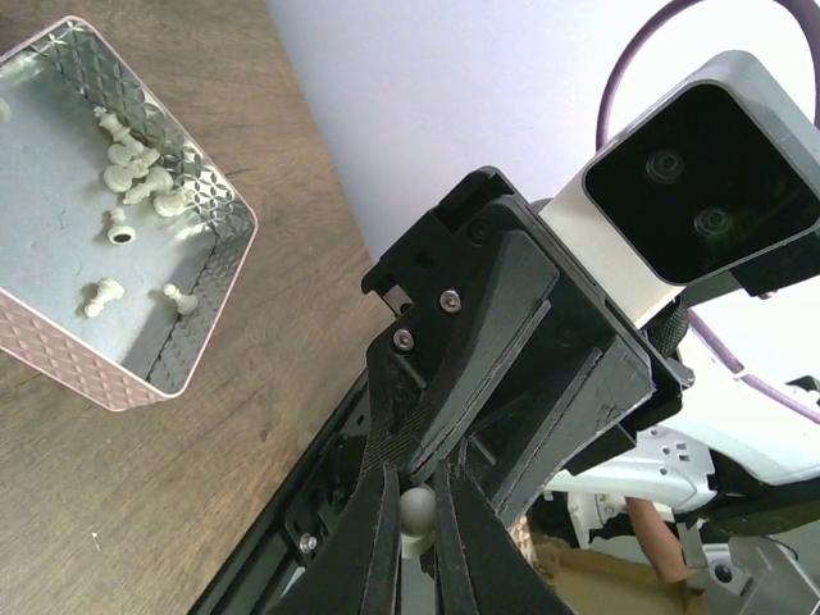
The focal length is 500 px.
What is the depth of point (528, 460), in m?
0.112
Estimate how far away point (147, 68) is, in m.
0.393
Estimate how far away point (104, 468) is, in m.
0.293
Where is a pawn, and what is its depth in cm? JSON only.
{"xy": [186, 301], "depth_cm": 35.1}
